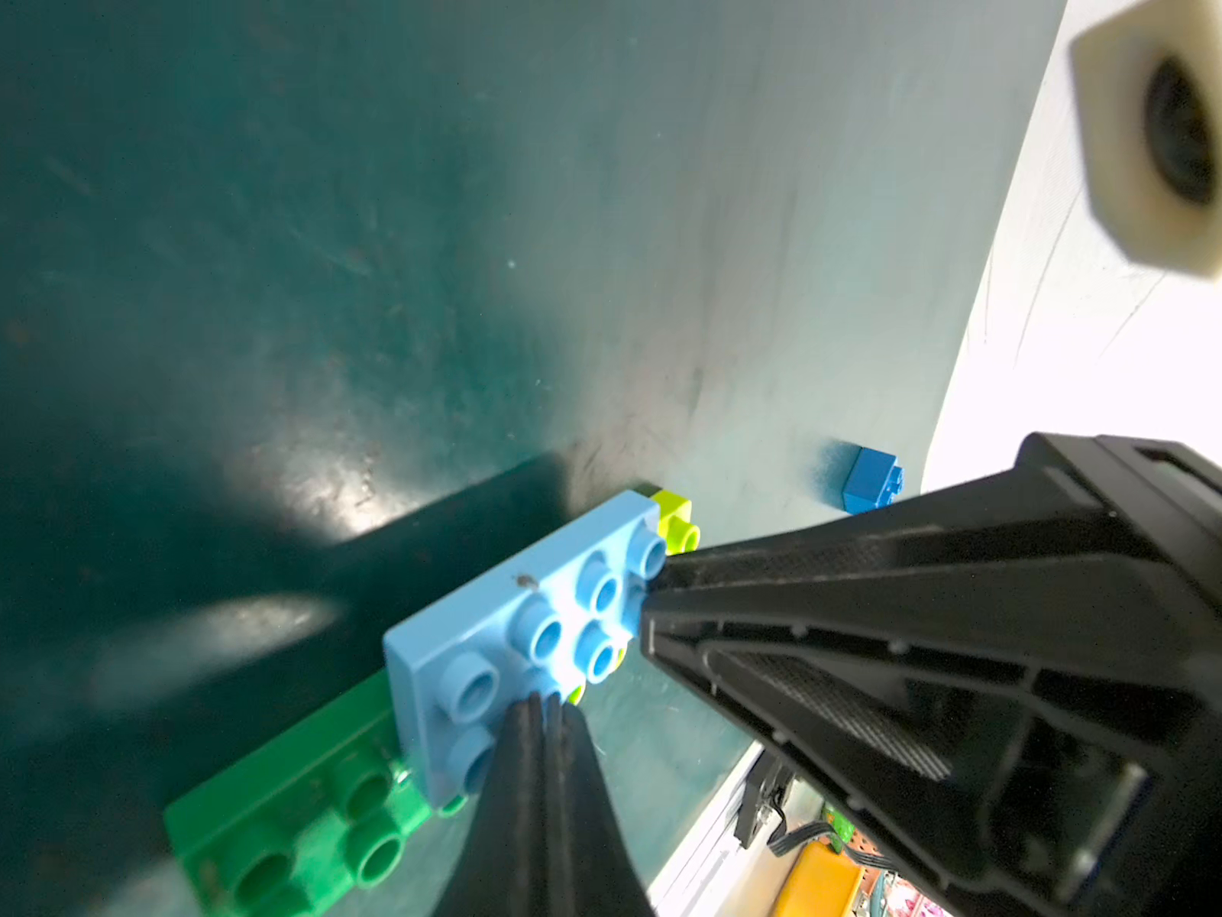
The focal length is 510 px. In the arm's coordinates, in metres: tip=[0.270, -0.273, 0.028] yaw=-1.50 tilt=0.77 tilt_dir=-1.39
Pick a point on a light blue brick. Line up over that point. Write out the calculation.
Light blue brick: at (518, 634)
Spot straight below the gripper: (476, 669)
Offset right in the image ≈ -0.002 m
Offset up in the image ≈ 0.022 m
Image right, in the arm's axes = (cos(yaw), sin(yaw)) = (cos(-1.50), sin(-1.50)) = (0.071, -0.997)
Image up, in the arm's axes = (-sin(yaw), cos(yaw)) = (0.997, 0.071)
Move = offset right × image right + offset up × image up = -0.002 × (0.071, -0.997) + 0.022 × (0.997, 0.071) = (0.022, 0.004) m
Goal = tip + move = (0.270, -0.273) + (0.022, 0.004) = (0.292, -0.269) m
Length of the move = √(0.022² + 0.004²) = 0.022 m
Lined up before moving (within 0.02 m)? 0.022 ≥ 0.02, so no
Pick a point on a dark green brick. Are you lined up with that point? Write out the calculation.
Dark green brick: at (296, 817)
Spot straight below the gripper: (476, 669)
Offset right in the image ≈ -0.040 m
Offset up in the image ≈ 0.008 m, after correcting for the viewing angle (in raw pixels, the point is below the landing spot)
Image right, in the arm's axes = (cos(yaw), sin(yaw)) = (cos(-1.50), sin(-1.50)) = (0.071, -0.997)
Image up, in the arm's axes = (-sin(yaw), cos(yaw)) = (0.997, 0.071)
Move = offset right × image right + offset up × image up = -0.040 × (0.071, -0.997) + 0.008 × (0.997, 0.071) = (0.005, 0.040) m
Goal = tip + move = (0.270, -0.273) + (0.005, 0.040) = (0.275, -0.233) m
Length of the move = √(0.005² + 0.040²) = 0.040 m
Lined up (within 0.02 m)? 0.040 ≥ 0.02, so no
